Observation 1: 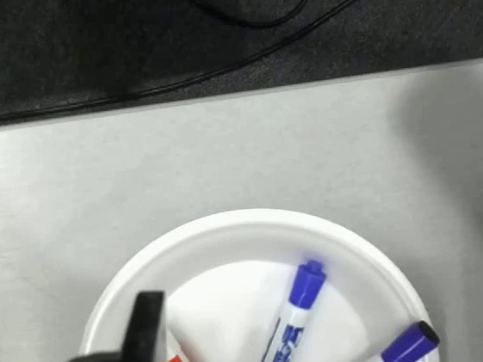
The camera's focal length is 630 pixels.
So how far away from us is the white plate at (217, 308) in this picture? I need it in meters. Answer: Around 0.399 m
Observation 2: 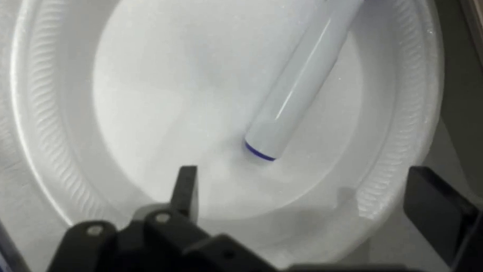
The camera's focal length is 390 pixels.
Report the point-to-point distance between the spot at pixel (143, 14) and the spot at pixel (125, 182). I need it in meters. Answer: Around 0.094 m
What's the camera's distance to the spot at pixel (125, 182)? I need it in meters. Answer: Around 0.218 m
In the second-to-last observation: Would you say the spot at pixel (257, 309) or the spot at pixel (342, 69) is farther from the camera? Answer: The spot at pixel (342, 69)
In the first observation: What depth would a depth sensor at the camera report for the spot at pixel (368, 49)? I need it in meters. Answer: Around 1.122 m
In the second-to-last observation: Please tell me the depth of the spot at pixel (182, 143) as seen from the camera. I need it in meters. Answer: Around 0.388 m
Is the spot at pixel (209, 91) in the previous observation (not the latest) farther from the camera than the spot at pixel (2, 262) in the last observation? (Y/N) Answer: Y
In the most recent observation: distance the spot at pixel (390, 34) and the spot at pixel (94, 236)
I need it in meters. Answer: Around 0.196 m
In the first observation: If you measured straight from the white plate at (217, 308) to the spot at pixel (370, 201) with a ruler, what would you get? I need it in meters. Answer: Around 0.117 m
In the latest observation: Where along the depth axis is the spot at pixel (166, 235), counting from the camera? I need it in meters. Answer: Around 0.107 m
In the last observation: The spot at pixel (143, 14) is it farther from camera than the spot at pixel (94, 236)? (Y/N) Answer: Y
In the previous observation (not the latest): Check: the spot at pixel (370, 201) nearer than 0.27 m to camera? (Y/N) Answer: N
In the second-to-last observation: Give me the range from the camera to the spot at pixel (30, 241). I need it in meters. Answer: Around 0.392 m
